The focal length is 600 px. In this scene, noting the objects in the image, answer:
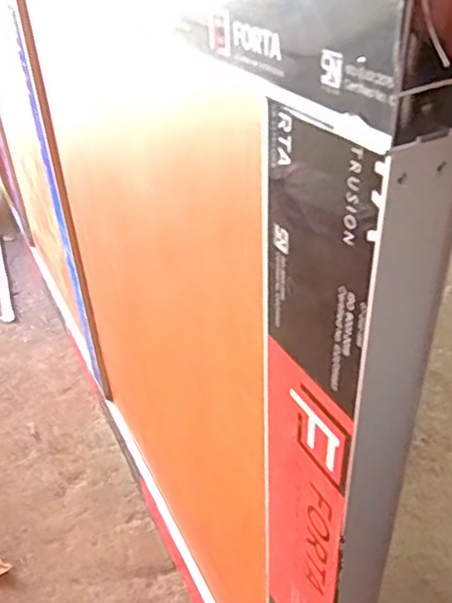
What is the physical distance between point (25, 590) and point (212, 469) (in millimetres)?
348

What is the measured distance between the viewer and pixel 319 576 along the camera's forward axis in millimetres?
348

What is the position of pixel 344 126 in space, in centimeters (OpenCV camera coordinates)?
(3.8, -5.7, 21.2)

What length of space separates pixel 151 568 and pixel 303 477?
606 mm

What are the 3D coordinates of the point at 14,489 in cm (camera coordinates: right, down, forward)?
(-35.0, 31.1, 93.8)

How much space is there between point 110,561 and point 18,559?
136mm

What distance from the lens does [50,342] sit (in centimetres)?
129.7

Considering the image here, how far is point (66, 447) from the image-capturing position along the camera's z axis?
103.2 cm

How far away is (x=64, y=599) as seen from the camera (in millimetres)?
781

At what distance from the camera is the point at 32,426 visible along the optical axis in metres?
1.076

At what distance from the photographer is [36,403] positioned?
1129 mm

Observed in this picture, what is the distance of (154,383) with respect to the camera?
0.726 metres

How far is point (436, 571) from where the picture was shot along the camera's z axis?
863mm

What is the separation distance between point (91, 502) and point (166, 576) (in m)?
0.179

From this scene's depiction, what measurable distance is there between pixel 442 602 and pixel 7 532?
0.633 m

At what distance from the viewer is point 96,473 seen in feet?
3.214

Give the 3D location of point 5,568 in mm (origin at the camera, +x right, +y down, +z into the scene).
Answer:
(-316, 382, 801)

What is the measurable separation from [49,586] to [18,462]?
0.260m
